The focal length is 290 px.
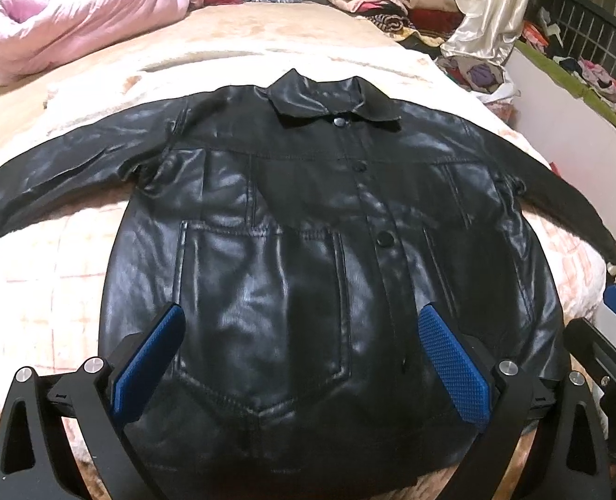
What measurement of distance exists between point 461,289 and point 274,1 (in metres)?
1.89

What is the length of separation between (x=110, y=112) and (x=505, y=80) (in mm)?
1808

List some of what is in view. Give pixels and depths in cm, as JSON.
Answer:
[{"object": "black leather jacket", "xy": [301, 229], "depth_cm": 23.9}]

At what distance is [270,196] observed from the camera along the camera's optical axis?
0.843 ft

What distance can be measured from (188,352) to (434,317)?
0.15 m

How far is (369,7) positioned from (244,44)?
3.946ft

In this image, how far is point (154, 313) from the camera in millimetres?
178

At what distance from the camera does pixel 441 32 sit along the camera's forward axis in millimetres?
1302

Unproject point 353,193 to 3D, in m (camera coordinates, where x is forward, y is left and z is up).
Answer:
(0.277, -0.045, 0.055)

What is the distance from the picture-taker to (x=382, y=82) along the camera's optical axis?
1.699 feet

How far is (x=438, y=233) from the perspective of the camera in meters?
0.26

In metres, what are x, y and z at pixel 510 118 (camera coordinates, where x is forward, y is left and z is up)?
(1.394, -1.352, 0.835)

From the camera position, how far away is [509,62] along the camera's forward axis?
123.1 cm

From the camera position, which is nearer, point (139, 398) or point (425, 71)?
point (139, 398)

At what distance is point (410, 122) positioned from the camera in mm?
382

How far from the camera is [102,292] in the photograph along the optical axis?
0.18 metres

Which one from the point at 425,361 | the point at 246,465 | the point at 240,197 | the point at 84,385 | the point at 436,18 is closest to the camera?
the point at 84,385

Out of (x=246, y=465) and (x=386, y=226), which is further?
(x=386, y=226)
